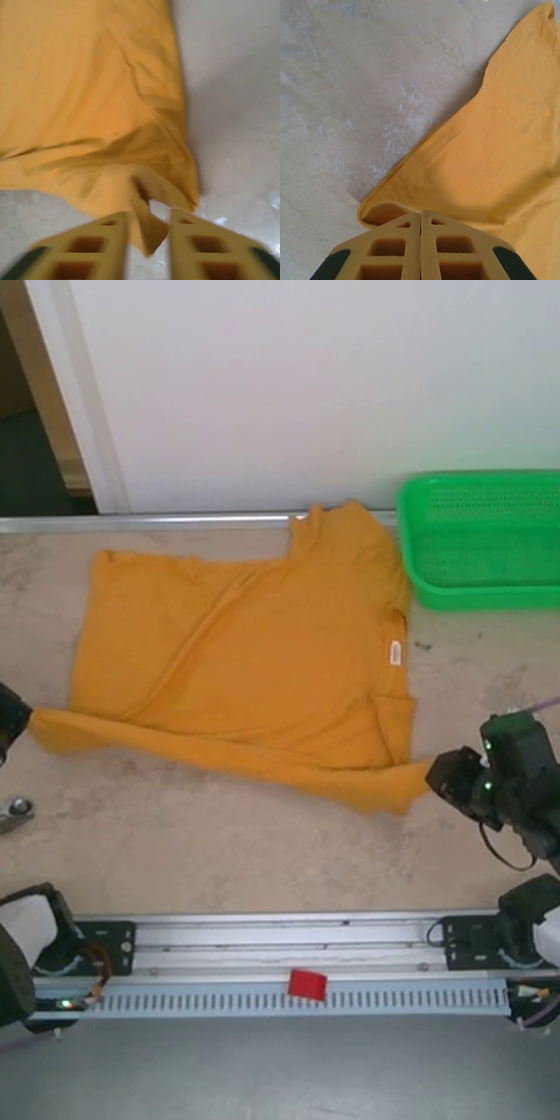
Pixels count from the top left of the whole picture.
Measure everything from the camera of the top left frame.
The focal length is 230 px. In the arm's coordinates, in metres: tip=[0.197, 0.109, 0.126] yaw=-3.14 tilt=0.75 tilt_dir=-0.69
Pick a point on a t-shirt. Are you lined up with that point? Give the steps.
T-shirt: pixel (67, 87)
Going straight down, the gripper lands at: (231, 178)
Error right in the picture ≈ -0.197 m
Error up in the picture ≈ 0.093 m
Picture right, in the arm's axes = (cos(yaw), sin(yaw)) = (cos(-3.14), sin(-3.14)) = (-1.000, -0.002)
Picture up, in the arm's axes = (-sin(yaw), cos(yaw)) = (0.002, -1.000)
Move = error right * picture right + error up * picture up = -0.197 * (-1.000, -0.002) + 0.093 * (0.002, -1.000) = (0.197, -0.093) m
Target = tip + move = (0.197, 0.109) + (0.197, -0.093) = (0.394, 0.016) m
Length of the move = sqrt(0.197^2 + (-0.093)^2) = 0.218 m
Lined up (within 0.02 m)? 0.218 >= 0.02, so no
